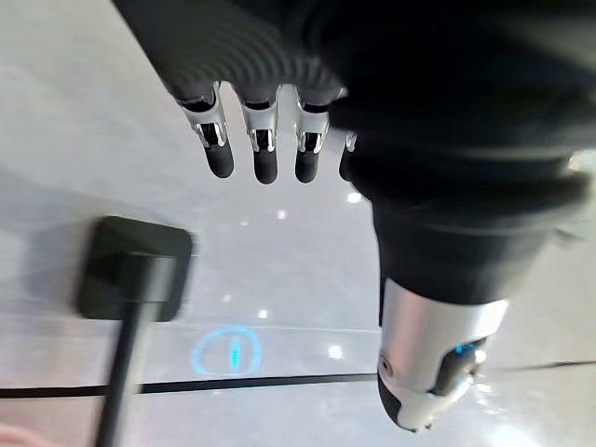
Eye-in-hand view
**Question:** Estimate how far from the lens the spot at [239, 66] is. Roughly is fine. Spell it out.
**Answer:** seven centimetres

**Question:** Does the spot at [36, 375] lie beyond 7 centimetres of the camera? (yes/no)
**Answer:** yes

**Question:** Along the viewing direction, how far away is the spot at [121, 246]? Roughly is fine. Spell it out.
**Answer:** eighteen centimetres

**Question:** Pick the nearer of the spot at [414, 329] and the spot at [4, 144].
**Answer:** the spot at [414, 329]

**Question:** What's the range from the camera to the spot at [169, 334]? Roughly is fine. Spell it out.
**Answer:** twenty-one centimetres

**Question:** the depth at the spot at [98, 314]? Roughly is fine. Spell it out.
**Answer:** eighteen centimetres

**Question:** How long would a straight line from the spot at [4, 144] to the spot at [414, 329] be? Roughly is fine. Spell it out.
**Answer:** twenty-two centimetres

**Question:** Based on this photo, what's the distance between the spot at [239, 66] and the spot at [98, 314]? Roughly is fine. Spell it out.
**Answer:** eighteen centimetres

